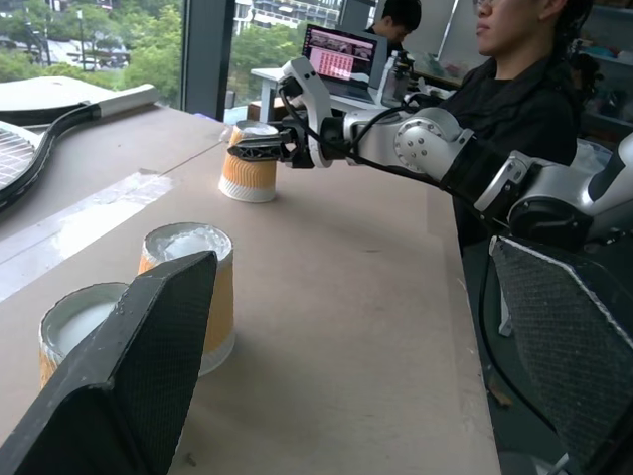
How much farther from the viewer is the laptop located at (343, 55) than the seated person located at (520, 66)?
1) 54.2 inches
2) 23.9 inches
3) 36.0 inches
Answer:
2)
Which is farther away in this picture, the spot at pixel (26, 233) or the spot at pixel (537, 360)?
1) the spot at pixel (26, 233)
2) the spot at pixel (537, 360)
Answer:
1)
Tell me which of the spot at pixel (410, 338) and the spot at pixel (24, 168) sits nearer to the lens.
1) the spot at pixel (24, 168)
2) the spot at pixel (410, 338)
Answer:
2)
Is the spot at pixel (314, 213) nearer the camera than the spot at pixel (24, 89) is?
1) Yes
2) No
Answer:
1)
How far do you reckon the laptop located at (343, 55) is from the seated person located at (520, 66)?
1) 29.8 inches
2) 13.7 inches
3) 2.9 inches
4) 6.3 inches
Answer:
1)
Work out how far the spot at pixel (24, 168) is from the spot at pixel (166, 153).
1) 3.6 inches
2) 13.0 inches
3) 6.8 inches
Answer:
3)
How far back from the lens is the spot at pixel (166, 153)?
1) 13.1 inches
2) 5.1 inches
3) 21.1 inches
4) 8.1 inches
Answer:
3)
